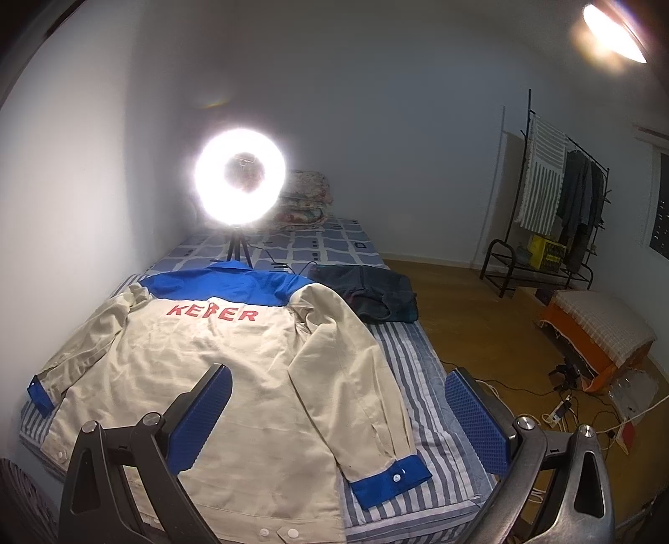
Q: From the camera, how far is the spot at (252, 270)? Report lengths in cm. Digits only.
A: 72.4
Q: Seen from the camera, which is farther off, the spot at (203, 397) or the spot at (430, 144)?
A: spot at (430, 144)
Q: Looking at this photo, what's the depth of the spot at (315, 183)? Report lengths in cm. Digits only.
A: 142.1
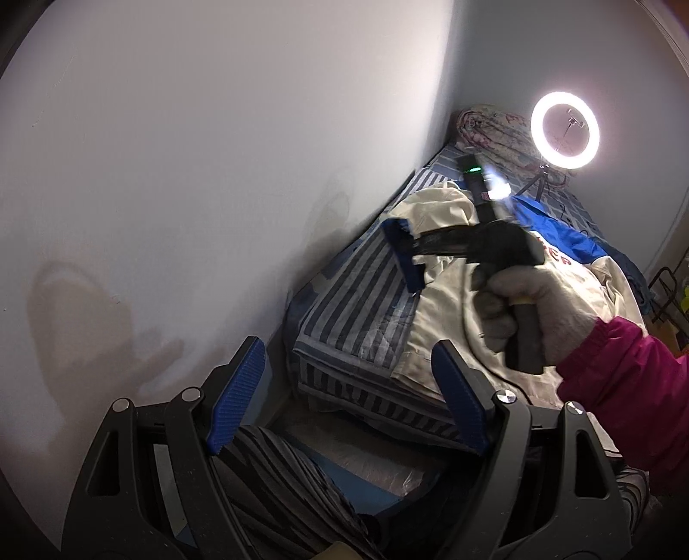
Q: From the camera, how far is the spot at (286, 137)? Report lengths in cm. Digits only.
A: 22.4
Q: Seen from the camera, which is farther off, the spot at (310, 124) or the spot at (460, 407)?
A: spot at (310, 124)
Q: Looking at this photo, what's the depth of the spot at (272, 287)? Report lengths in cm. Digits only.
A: 32.3
